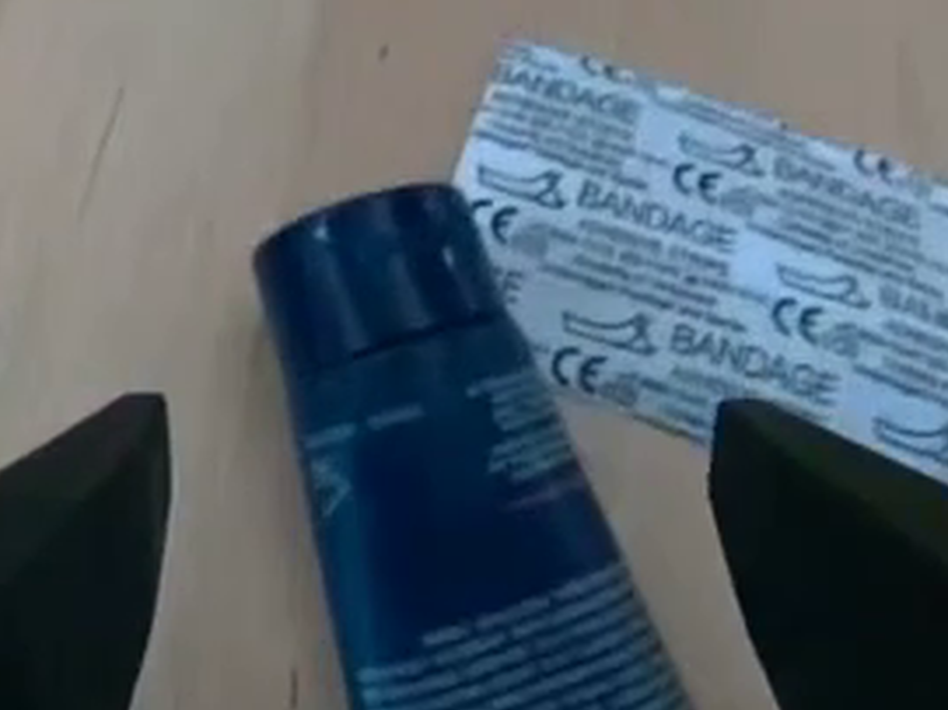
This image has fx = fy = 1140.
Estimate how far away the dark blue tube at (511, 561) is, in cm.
13.0
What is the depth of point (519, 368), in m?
0.14
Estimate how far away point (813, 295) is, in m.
0.16
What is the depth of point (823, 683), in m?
0.09
